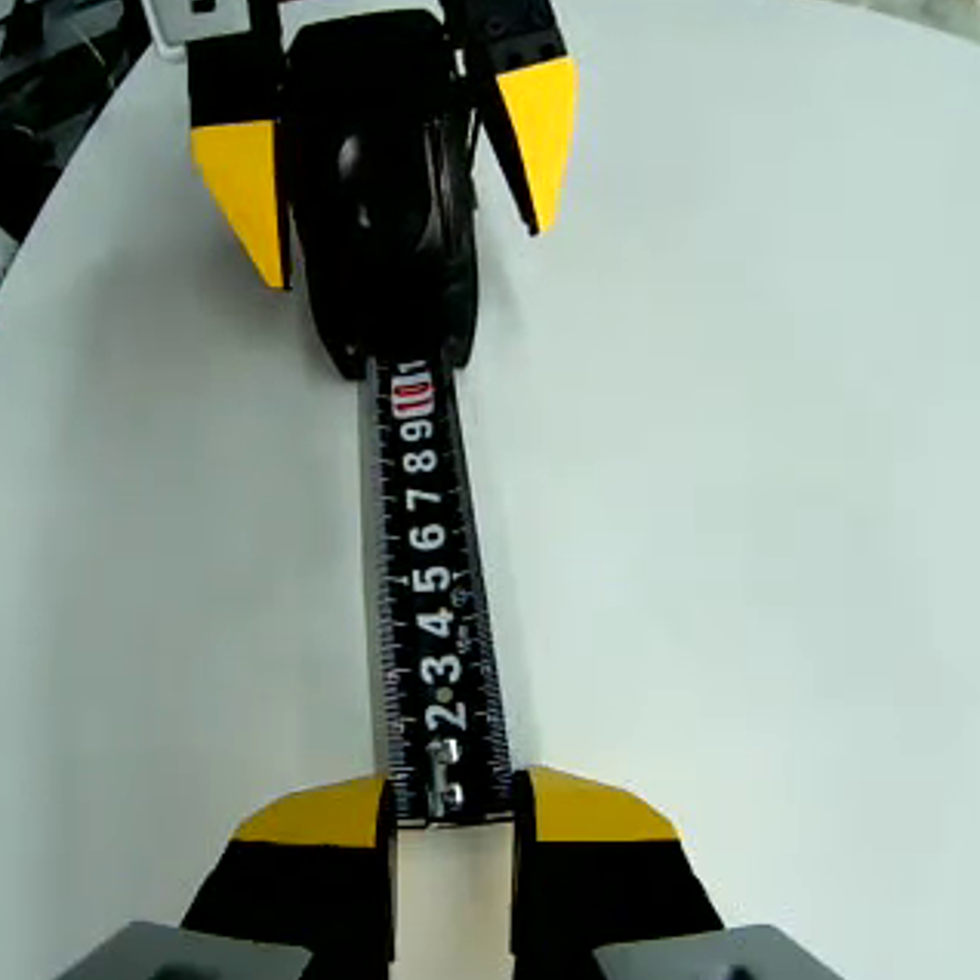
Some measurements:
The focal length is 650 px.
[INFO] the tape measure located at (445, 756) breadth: 24mm
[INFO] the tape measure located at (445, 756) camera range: 116mm
